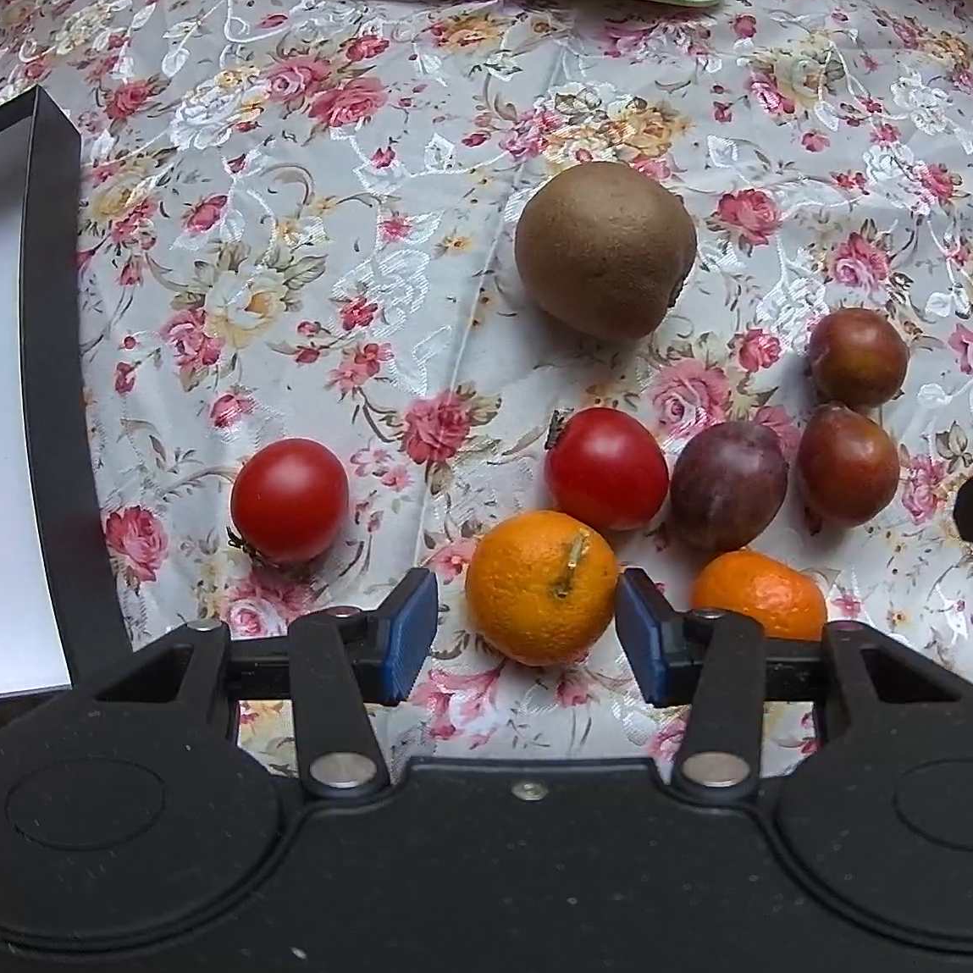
Hey, how wide's the kiwi @ (603, 241)? In meters, please. Roughly is fine.
Answer:
0.05 metres
Estimate the true distance between the red tomato @ (603, 467) and the kiwi @ (603, 241). In meters, please. Roughly is fine.
Answer:
0.06 metres
camera to the kiwi @ (603, 241) distance pls
In meters, please. Roughly is fine.
Answer:
0.17 metres
